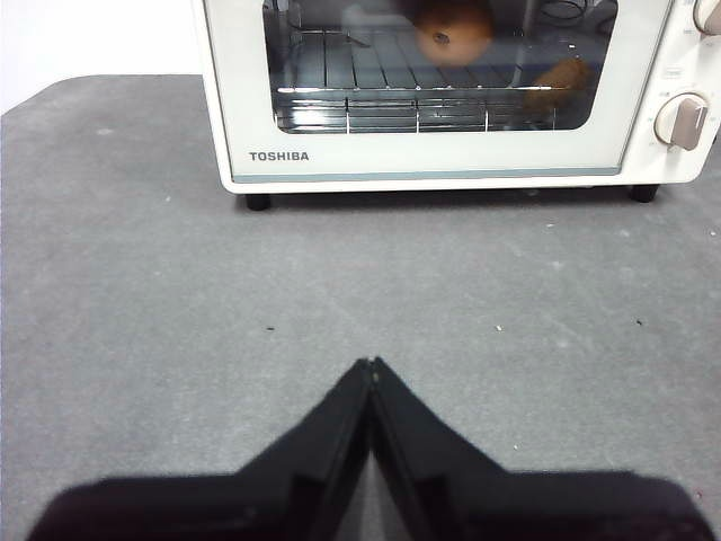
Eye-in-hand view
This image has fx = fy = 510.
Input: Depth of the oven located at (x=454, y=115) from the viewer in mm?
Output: roughly 368 mm
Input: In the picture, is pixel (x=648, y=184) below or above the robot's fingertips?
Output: above
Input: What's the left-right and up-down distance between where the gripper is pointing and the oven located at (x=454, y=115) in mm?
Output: 60 mm right, 47 mm up
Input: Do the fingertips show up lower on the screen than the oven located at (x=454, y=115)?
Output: yes
